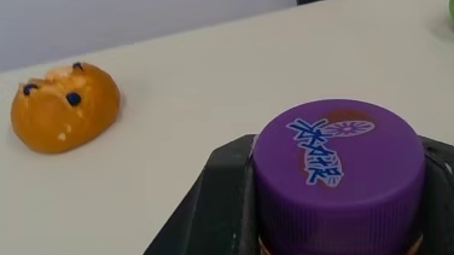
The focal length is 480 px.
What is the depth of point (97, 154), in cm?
37.2
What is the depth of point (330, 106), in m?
0.10
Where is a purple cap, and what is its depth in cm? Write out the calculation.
Pixel: (338, 163)
Edges: (257, 190), (422, 190)
Size in the image = 422 − 257 = 165 px
Actual size ≈ 2.7 cm
Distance = focal length × actual size ÷ size in the image = 480 × 2.7 ÷ 165 = 7.9 cm
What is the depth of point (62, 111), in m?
0.36
